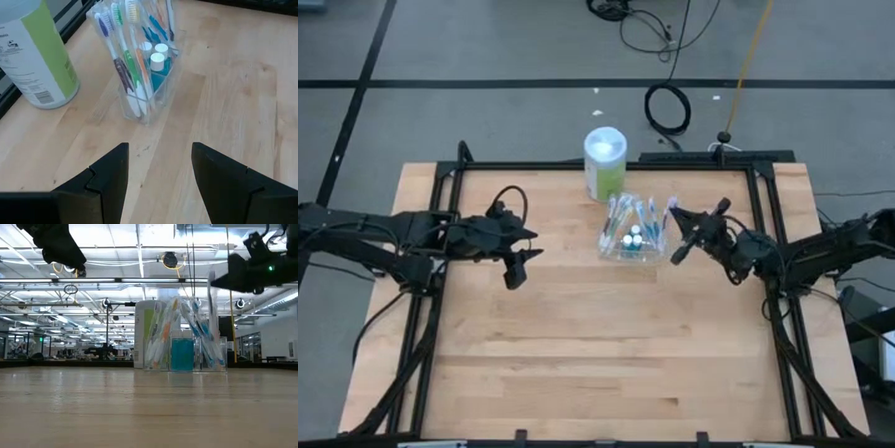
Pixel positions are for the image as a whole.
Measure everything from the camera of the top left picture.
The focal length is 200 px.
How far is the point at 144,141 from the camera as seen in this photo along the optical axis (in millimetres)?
348

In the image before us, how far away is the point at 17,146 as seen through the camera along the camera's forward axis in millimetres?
341

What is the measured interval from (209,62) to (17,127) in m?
0.411

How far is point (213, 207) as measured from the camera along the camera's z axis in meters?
0.081

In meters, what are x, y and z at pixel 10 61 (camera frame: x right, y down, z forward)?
(-0.196, -0.072, 0.276)

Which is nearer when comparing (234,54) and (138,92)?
(138,92)

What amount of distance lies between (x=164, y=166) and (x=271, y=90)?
10.46 inches

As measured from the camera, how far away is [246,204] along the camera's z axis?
0.060m

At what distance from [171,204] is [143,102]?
157 mm

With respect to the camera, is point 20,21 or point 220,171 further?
point 20,21

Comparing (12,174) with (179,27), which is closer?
(12,174)

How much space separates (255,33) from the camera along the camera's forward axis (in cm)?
50.1

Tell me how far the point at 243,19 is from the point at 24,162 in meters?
0.595

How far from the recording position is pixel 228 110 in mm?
381

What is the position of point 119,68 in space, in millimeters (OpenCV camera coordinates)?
(-45, -64, 296)

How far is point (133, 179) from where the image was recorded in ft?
1.025

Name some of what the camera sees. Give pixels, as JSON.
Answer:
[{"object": "clear holder", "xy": [148, 103]}]

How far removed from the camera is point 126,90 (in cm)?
31.2
